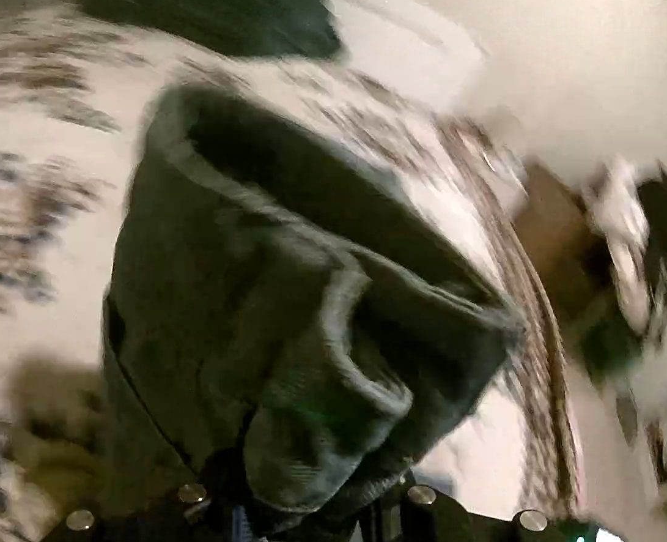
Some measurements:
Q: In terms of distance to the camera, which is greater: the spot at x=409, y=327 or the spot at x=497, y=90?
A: The spot at x=497, y=90 is the farther one.
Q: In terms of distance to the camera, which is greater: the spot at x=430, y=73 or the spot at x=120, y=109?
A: The spot at x=430, y=73 is the farther one.
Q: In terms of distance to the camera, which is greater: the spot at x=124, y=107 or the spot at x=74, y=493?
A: The spot at x=124, y=107 is the farther one.
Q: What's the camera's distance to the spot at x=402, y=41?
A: That's 147.8 cm.
